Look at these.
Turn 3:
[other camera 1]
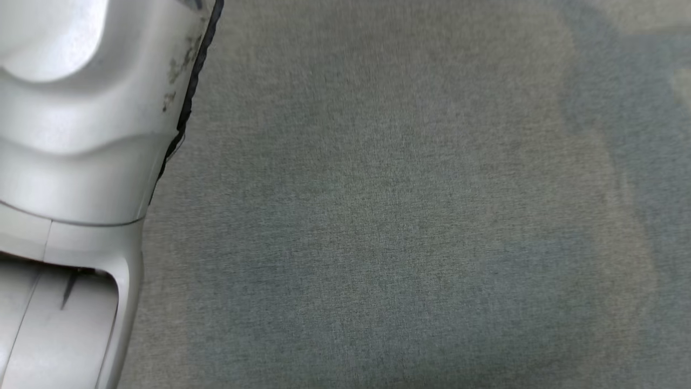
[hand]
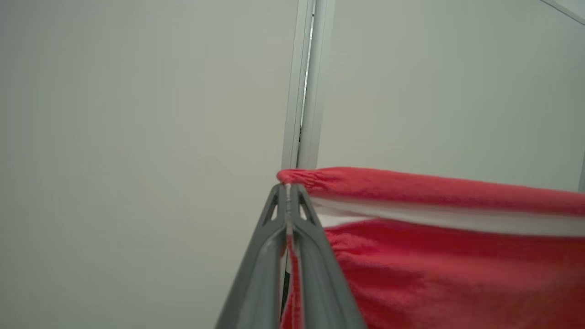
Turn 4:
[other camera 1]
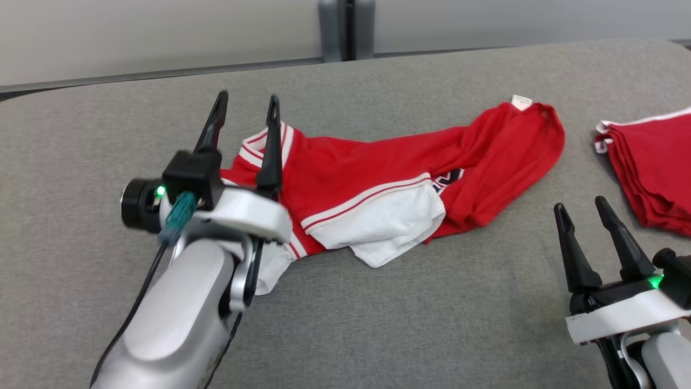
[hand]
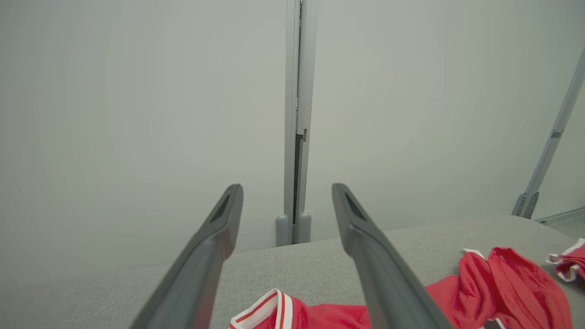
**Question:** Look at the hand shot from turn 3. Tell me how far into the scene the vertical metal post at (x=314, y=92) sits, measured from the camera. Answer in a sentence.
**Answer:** From the lens, the vertical metal post at (x=314, y=92) is about 16.6 inches away.

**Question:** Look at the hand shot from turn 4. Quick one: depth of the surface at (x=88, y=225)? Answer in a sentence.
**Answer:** From the look of it, the surface at (x=88, y=225) is 20.5 inches from the camera.

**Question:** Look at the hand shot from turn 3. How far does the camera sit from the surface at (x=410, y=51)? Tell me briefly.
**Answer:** The depth of the surface at (x=410, y=51) is 18.4 inches.

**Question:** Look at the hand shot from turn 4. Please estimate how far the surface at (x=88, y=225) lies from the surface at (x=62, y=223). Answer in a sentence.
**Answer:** The surface at (x=62, y=223) lies at a distance from the surface at (x=88, y=225) of about 2.1 inches.

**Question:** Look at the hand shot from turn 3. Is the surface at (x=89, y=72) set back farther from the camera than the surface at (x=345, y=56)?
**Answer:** no

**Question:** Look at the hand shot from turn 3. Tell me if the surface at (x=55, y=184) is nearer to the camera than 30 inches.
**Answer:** yes

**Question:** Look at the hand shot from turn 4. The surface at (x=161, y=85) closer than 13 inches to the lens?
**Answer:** no

